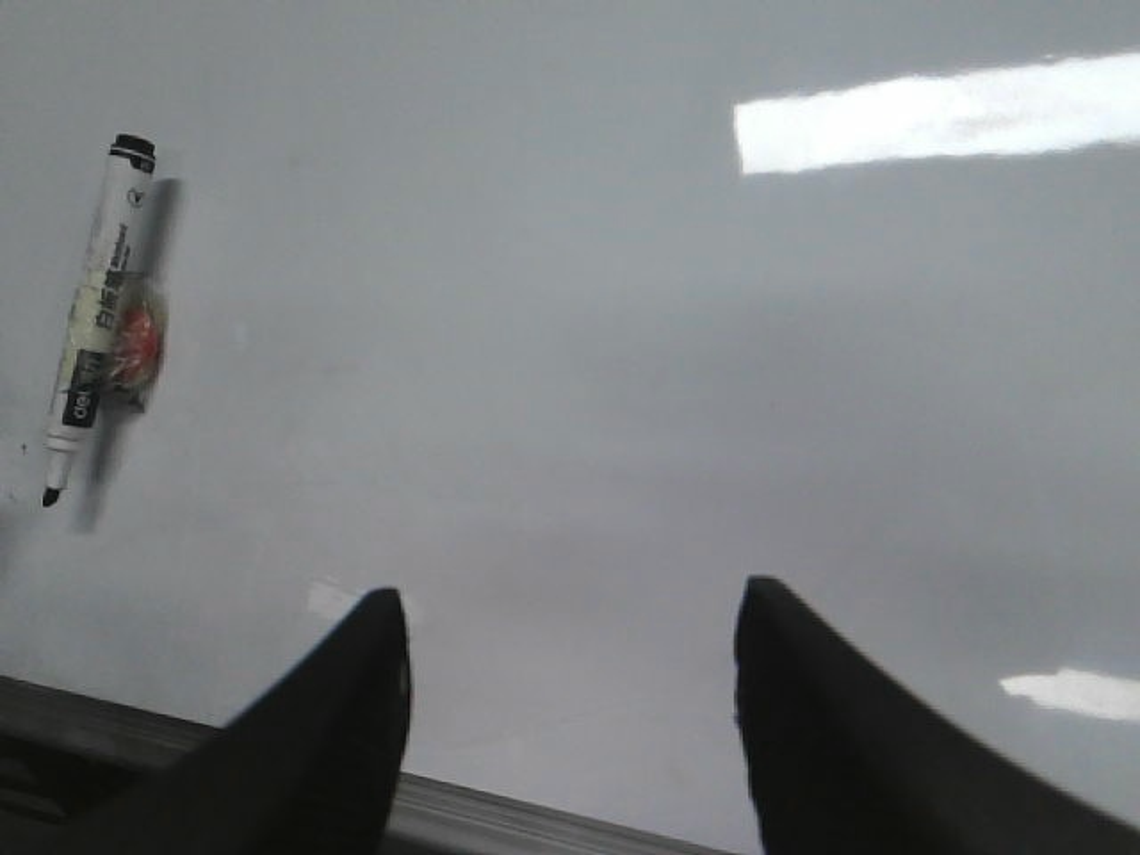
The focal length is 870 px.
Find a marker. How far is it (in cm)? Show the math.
Position in the image: (93, 321)
Endpoints: (49, 504), (137, 138)
Span in pixels = sqrt((137 - 49)^2 + (504 - 138)^2) = 376 px
Actual span ≈ 14.7 cm
Depth = focal length * actual span / span in pixels = 870 * 14.7 / 376 = 34.0 cm
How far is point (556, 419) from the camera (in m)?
0.286
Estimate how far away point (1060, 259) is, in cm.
24.2
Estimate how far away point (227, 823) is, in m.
0.065
